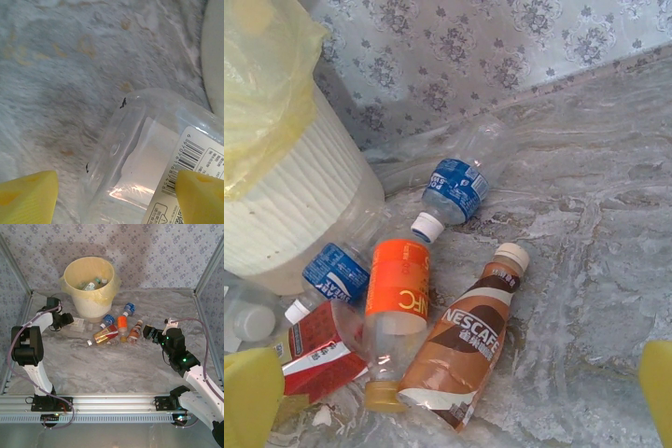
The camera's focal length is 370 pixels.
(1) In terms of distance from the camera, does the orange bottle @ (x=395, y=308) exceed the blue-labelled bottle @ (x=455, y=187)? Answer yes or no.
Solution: no
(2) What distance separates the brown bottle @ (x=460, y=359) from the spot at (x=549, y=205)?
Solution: approx 0.20 metres
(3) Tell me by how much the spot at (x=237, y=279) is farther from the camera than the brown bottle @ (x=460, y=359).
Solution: 0.20 metres farther.
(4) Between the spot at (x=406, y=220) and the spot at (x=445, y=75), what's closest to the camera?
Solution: The spot at (x=406, y=220), by the look of it.
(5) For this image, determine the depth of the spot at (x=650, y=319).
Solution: The depth is 0.28 metres.
